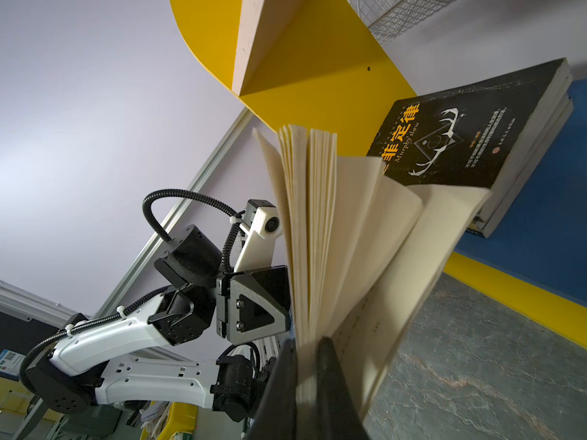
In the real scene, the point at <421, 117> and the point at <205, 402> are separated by 0.564 m, point to point.
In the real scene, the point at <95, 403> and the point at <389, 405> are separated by 0.464 m, point to point.
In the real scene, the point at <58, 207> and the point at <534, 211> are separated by 0.892 m, point to point.
